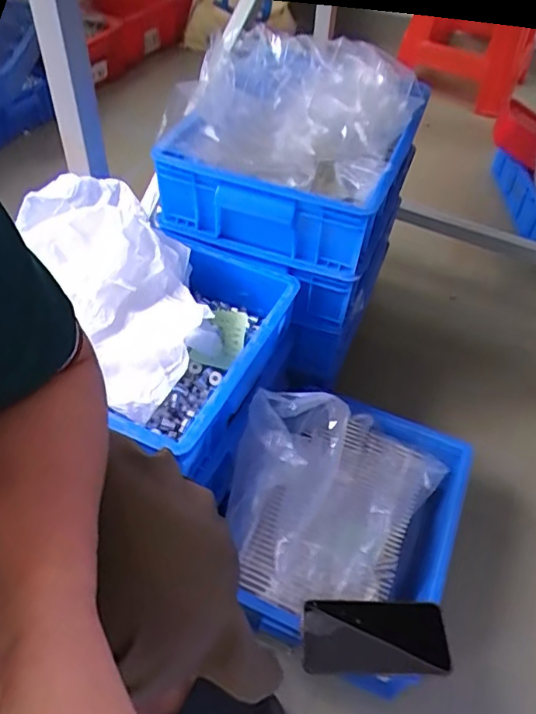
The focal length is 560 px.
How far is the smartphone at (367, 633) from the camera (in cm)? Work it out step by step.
Edge pixels: (302, 639), (447, 640)
Physical size parallel to the image plane ≈ 16.3 cm
Apparent size = √((447 − 302)² + (640 − 639)²) = 145 px
Distance from the camera = focal length × physical size / apparent size = 560 × 16.3 / 145 = 63.0 cm
